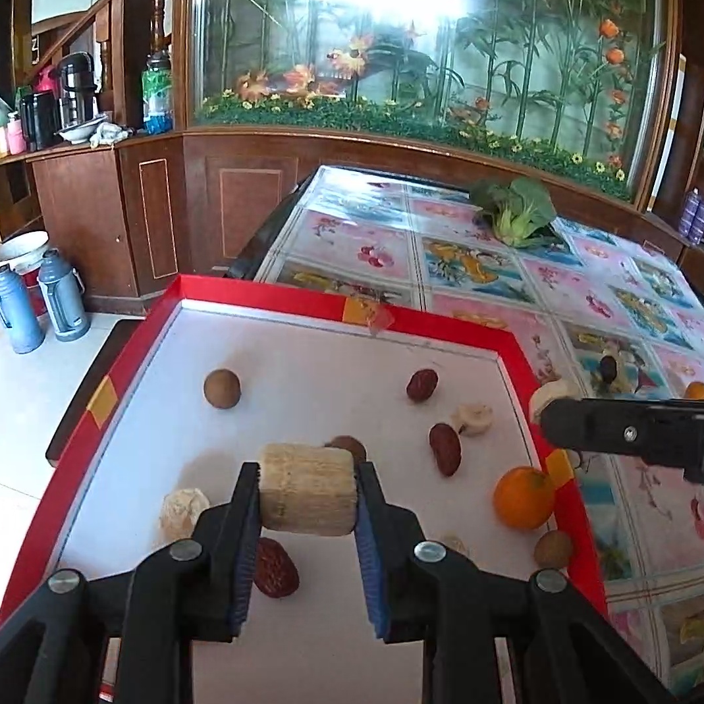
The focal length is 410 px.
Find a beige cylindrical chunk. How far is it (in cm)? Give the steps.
Pixel: (307, 485)
Opposite edges: (259, 488), (356, 491)
Apparent size = sqrt((356 - 259)^2 + (491 - 488)^2) = 97 px
Physical size: about 2.6 cm
Distance from the camera = focal length * physical size / apparent size = 410 * 2.6 / 97 = 11.0 cm
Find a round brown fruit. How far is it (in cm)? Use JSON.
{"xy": [222, 384], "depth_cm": 21.6}
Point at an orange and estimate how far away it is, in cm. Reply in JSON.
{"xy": [523, 500], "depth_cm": 17.1}
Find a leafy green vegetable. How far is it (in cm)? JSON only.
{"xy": [523, 212], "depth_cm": 45.3}
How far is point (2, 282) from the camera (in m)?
1.149
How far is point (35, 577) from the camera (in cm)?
12.8
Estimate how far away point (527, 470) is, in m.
0.182
